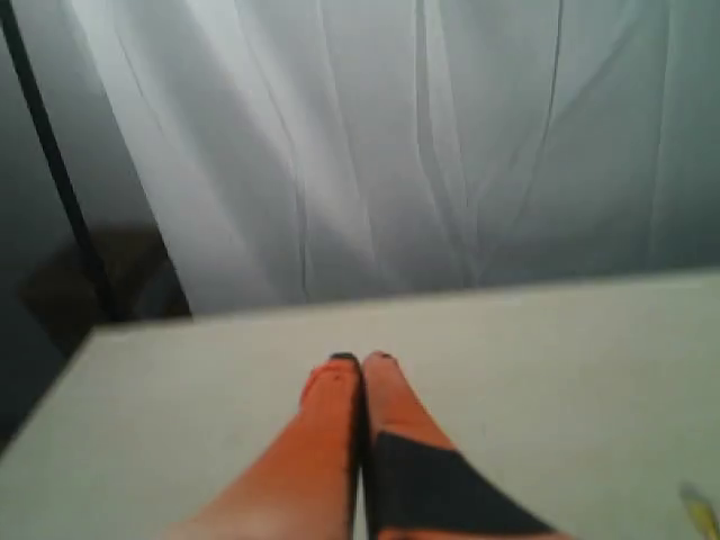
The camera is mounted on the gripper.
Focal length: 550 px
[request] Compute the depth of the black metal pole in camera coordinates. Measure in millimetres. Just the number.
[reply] 835
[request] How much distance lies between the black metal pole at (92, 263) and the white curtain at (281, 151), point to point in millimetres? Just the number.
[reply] 338
